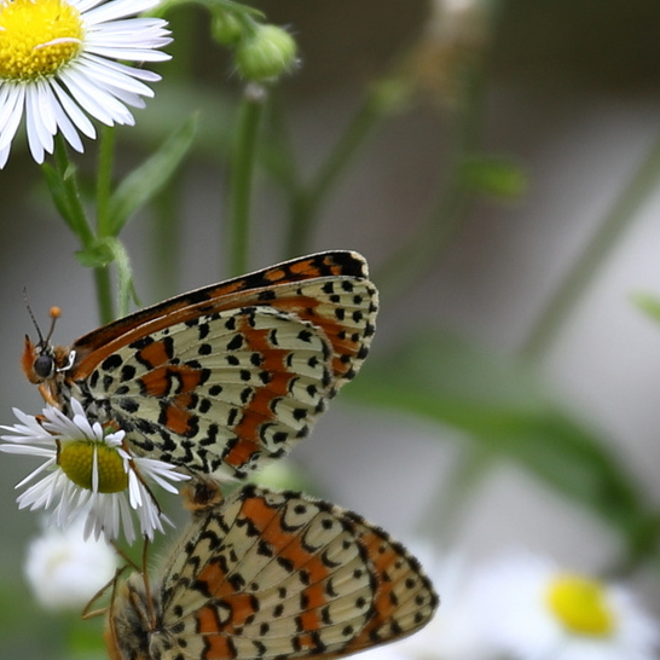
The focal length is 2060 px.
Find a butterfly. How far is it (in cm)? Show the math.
Location: (220, 364)
Opposite edges: (46, 400), (372, 322)
Span in the image = √((372 − 46)² + (400 − 322)²) = 335 px
True span ≈ 2.1 cm
Depth = focal length × true span ÷ span in the image = 2060 × 2.1 ÷ 335 = 12.9 cm
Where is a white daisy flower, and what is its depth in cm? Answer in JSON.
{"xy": [36, 64], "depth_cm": 12.8}
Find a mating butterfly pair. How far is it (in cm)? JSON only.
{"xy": [227, 428], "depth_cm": 13.5}
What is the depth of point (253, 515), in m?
0.14
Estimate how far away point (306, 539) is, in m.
0.14
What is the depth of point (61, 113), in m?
0.13
